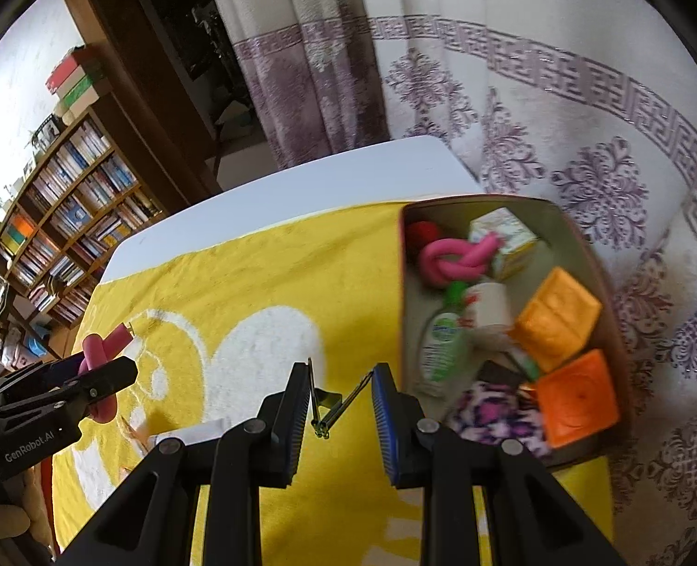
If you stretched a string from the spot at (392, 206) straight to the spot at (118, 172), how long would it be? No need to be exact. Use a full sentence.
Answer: The distance of the spot at (392, 206) from the spot at (118, 172) is about 1448 mm.
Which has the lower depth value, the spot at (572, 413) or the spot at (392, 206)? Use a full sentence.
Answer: Comparing the spot at (572, 413) and the spot at (392, 206), the smaller distance from the camera belongs to the spot at (572, 413).
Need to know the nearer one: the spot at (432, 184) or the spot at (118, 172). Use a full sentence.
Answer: Of the spot at (432, 184) and the spot at (118, 172), the camera is closer to the spot at (432, 184).
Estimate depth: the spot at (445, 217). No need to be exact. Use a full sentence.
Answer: Seen from the camera, the spot at (445, 217) lies at a depth of 277 mm.
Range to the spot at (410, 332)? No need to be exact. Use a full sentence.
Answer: As far as I can tell, the spot at (410, 332) is 247 mm from the camera.
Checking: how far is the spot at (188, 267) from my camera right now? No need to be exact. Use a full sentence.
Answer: The spot at (188, 267) has a depth from the camera of 392 mm.
